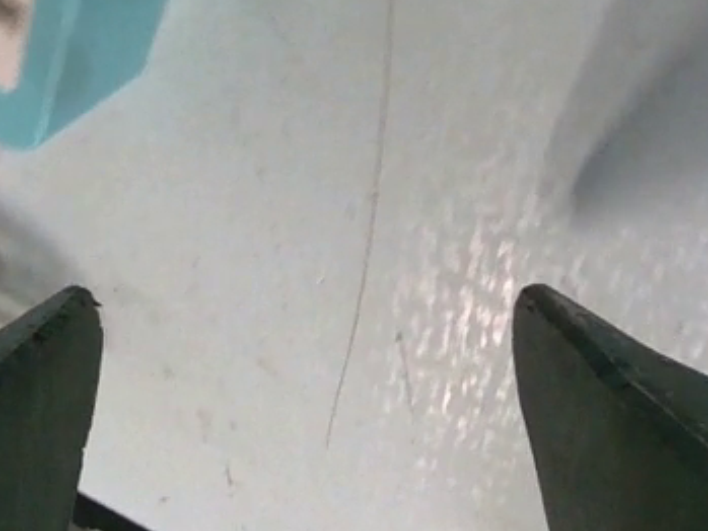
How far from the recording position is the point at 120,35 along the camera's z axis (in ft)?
0.503

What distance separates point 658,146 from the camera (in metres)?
0.138

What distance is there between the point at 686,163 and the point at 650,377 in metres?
0.050

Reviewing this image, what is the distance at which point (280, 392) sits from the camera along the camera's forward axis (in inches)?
8.75

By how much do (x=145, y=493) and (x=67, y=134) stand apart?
0.468ft

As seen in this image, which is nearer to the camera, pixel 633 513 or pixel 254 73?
pixel 633 513

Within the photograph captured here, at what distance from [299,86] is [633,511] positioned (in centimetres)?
9.6

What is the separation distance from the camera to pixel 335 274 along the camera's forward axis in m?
0.188

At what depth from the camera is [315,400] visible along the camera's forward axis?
0.218 m

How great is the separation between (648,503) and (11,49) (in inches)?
4.61

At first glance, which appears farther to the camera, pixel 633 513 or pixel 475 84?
pixel 475 84

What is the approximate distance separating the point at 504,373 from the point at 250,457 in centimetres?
9.3

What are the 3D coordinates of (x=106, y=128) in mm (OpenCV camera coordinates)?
(-55, -30, 190)

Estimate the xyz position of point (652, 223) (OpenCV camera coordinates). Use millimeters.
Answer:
(49, -7, 147)

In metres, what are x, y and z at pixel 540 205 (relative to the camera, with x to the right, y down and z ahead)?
(0.032, -0.011, 0.154)

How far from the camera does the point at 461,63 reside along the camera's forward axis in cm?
14.3

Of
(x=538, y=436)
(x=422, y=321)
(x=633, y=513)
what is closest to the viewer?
(x=633, y=513)

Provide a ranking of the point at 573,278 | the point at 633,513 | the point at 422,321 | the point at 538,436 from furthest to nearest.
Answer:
the point at 422,321
the point at 573,278
the point at 538,436
the point at 633,513

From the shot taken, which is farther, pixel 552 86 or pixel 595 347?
pixel 552 86

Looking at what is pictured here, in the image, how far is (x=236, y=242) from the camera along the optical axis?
0.638 feet

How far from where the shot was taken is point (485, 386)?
0.619ft

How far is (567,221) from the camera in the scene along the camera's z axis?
6.06 inches
